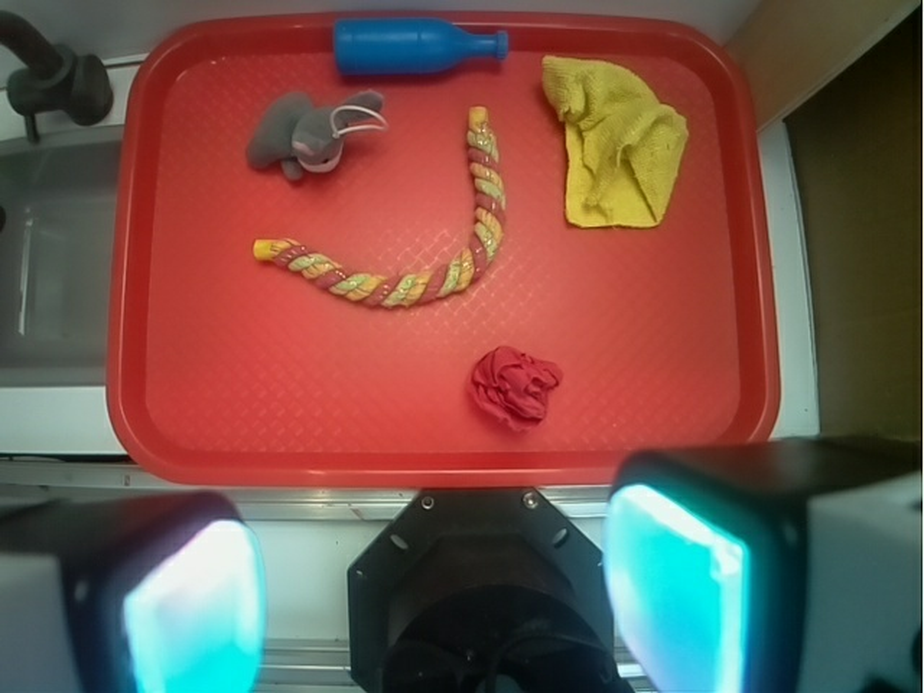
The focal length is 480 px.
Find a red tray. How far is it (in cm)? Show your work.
Pixel: (290, 397)
Edge pixels: (114, 253), (767, 246)
Apparent span = sqrt((767 - 114)^2 + (253 - 246)^2) = 653 px
Real span ≈ 40.2 cm
Depth = focal length * real span / apparent span = 480 * 40.2 / 653 = 29.5 cm
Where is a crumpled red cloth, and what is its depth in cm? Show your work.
Pixel: (513, 387)
Edge pixels: (472, 370), (548, 403)
Apparent span = sqrt((548 - 472)^2 + (403 - 370)^2) = 83 px
Real span ≈ 4.5 cm
Depth = focal length * real span / apparent span = 480 * 4.5 / 83 = 26.0 cm
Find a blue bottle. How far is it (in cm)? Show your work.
Pixel: (406, 44)
Edge pixels: (334, 46), (508, 46)
Apparent span = 508 - 334 = 174 px
Real span ≈ 10.5 cm
Depth = focal length * real span / apparent span = 480 * 10.5 / 174 = 29.0 cm
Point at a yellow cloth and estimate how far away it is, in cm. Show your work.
Pixel: (621, 145)
Edge pixels: (612, 225), (615, 63)
Apparent span = sqrt((615 - 612)^2 + (225 - 63)^2) = 162 px
Real span ≈ 9.4 cm
Depth = focal length * real span / apparent span = 480 * 9.4 / 162 = 27.9 cm
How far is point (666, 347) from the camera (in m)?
0.287
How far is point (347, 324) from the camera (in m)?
0.285
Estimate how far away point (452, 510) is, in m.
0.269
